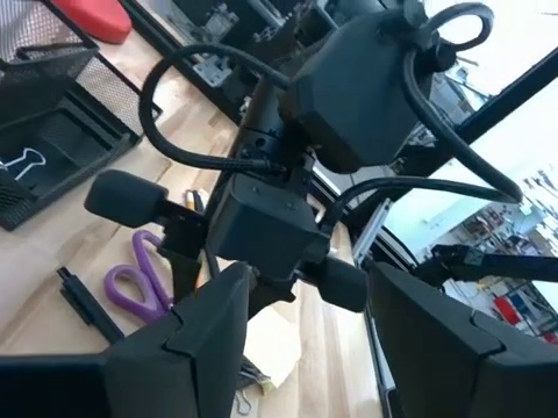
From where the camera is, is the point at (x=270, y=235) the more distant one compared to the clip at pixel (x=12, y=163)? Write 1 for yes and 0 for no. 0
From where the camera is, is the point at (x=84, y=221) the more distant one compared to the point at (x=51, y=42)? Write 1 for yes and 0 for no. 0
From where the camera is, is the point at (x=329, y=146) the more distant one compared to the point at (x=148, y=249)? Write 1 for yes and 0 for no. 0
From where the camera is, is the point at (x=224, y=402) the more distant one compared to the point at (x=92, y=168)? Write 1 for yes and 0 for no. 0
